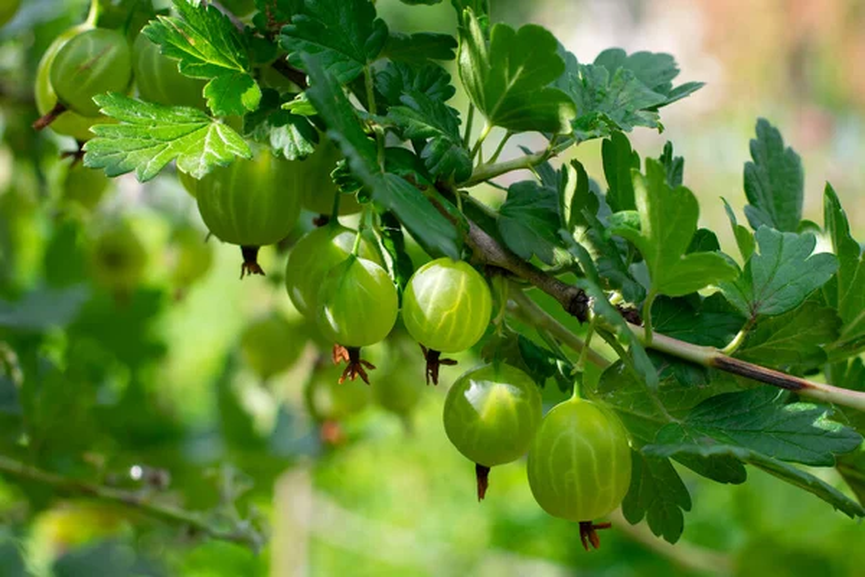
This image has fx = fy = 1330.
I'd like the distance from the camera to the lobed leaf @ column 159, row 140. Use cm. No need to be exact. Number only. 25
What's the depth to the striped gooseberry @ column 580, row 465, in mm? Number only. 231
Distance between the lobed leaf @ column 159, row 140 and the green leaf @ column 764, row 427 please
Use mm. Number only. 121
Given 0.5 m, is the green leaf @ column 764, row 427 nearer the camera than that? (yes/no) Yes
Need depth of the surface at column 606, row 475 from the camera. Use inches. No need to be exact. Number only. 9
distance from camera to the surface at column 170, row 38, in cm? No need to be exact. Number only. 24
